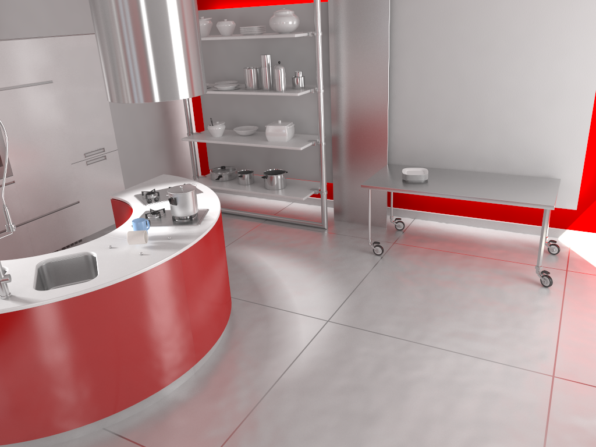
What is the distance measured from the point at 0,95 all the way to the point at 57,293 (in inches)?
104

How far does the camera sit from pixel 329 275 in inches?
175

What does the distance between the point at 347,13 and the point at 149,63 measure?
240 centimetres

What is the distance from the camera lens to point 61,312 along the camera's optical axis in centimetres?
255

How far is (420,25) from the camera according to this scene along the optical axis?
4572mm

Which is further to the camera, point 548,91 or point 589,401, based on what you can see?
point 548,91

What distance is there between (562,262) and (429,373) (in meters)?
2.03

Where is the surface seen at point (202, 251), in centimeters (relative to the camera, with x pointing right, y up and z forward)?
(-59, -17, 318)

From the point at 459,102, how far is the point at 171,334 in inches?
127

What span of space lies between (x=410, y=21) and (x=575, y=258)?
8.36 ft

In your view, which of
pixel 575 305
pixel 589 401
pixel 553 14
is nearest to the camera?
pixel 589 401

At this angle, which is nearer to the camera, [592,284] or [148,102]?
[148,102]

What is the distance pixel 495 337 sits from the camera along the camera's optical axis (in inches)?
138

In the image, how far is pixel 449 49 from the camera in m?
4.53

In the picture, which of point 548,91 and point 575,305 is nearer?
point 575,305

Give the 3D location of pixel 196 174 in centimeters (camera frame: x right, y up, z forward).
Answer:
(-118, 57, 601)

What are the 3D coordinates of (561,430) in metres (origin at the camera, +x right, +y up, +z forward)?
(1.39, -1.09, 2.71)

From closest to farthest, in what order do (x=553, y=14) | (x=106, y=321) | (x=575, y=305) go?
(x=106, y=321)
(x=575, y=305)
(x=553, y=14)

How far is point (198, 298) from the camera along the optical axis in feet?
10.5

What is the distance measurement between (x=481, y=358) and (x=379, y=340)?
66 cm

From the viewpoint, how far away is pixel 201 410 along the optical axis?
118 inches

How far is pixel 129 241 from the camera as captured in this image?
2979mm

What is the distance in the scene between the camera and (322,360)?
3.37 m
